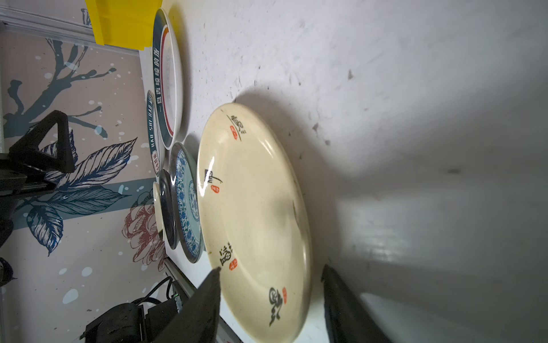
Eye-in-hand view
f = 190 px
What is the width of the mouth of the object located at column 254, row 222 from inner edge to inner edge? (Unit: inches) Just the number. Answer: 5.3
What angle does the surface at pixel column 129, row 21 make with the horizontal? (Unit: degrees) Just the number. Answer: 85
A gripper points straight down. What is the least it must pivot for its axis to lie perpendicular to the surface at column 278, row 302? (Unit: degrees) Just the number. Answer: 24
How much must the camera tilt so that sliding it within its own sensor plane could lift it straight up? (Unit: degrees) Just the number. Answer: 37
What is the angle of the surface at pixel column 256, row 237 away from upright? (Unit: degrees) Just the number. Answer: 89
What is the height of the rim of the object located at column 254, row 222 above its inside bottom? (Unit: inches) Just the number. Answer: 0.5
